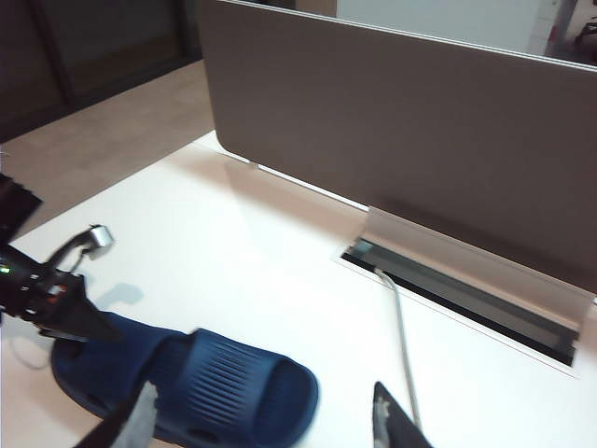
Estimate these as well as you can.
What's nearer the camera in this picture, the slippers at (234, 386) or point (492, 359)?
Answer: That's the slippers at (234, 386).
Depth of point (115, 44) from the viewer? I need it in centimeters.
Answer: I'd say 297.5 centimeters.
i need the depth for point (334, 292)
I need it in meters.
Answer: Maybe 0.691 meters.
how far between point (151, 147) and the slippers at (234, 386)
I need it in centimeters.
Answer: approx 229.1 centimeters
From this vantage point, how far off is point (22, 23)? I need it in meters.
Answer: I'd estimate 2.450 meters.
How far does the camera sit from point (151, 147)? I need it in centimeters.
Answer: Approximately 249.9 centimeters.
